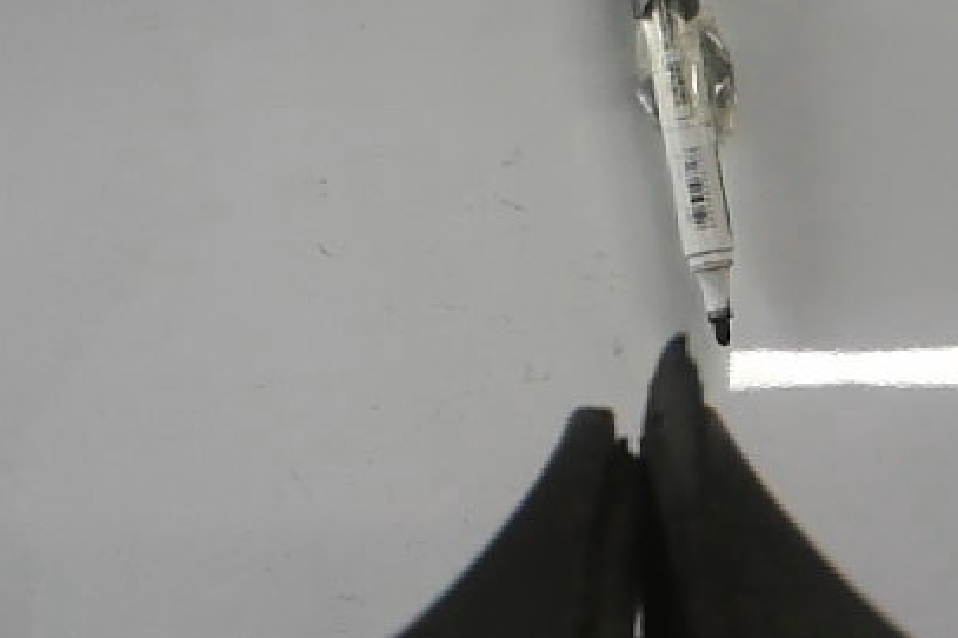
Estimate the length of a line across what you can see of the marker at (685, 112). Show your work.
True span ≈ 2.5 cm
Edges: (653, 116), (732, 107)
Span in the image = sqrt((732 - 653)^2 + (116 - 107)^2) = 80 px
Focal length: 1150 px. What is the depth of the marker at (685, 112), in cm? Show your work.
Distance = focal length * true span / span in the image = 1150 * 2.5 / 80 = 35.9 cm
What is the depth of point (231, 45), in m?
0.355
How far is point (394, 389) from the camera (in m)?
0.337
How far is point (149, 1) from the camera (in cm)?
35.7
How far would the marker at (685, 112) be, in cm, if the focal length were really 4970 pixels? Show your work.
Distance = focal length * true span / span in the image = 4970 * 2.5 / 80 = 155.3 cm
